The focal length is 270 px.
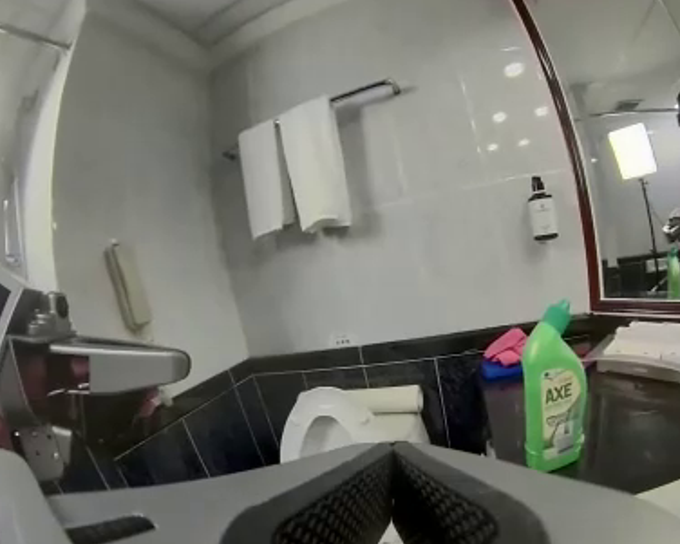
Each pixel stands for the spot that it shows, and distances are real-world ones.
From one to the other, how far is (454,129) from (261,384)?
3.566 feet

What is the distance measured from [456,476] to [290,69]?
3.802 ft

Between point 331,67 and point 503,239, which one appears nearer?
point 503,239

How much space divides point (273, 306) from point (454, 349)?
613 millimetres

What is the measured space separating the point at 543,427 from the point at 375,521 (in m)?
0.303

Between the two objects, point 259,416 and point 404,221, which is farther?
point 259,416

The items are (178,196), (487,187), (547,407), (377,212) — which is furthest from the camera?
(178,196)

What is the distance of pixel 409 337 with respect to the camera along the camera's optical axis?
76.9cm

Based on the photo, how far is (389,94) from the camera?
0.753 metres

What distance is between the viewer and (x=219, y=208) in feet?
3.360

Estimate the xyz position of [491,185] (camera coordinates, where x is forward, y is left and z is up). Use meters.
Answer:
(0.655, -0.399, 0.246)

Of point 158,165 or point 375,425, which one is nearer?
point 375,425

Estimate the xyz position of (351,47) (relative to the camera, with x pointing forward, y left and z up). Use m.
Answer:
(0.793, -0.008, 0.749)

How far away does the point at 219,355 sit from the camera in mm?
904

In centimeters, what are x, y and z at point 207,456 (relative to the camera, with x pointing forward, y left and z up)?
(72.7, 43.8, -55.4)

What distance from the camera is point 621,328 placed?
43.8 cm

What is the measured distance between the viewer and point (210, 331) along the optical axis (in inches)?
35.27

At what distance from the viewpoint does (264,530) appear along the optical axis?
46 mm

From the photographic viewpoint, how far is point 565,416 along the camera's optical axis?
0.238 meters

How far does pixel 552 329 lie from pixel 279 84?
1094mm

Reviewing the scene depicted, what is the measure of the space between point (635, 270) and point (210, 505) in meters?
0.873

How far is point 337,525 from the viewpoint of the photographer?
64 mm

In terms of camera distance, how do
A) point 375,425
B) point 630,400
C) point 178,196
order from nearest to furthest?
1. point 630,400
2. point 375,425
3. point 178,196
